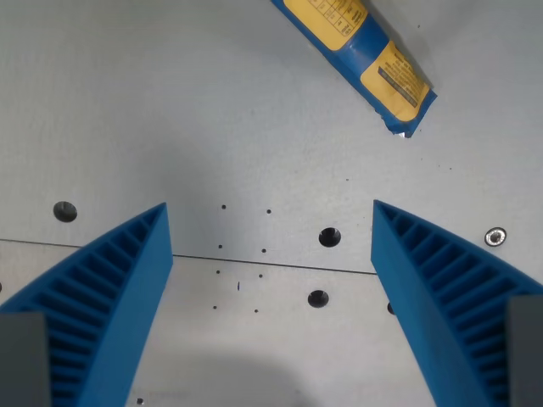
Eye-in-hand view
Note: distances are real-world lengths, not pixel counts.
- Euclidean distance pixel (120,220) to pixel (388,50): 23.9 centimeters
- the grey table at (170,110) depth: 37.2 centimeters
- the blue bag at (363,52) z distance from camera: 32.8 centimeters
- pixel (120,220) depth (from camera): 41.0 centimeters
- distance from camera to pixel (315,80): 36.4 centimeters
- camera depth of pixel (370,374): 47.6 centimeters
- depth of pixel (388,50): 33.1 centimeters
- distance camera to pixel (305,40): 35.2 centimeters
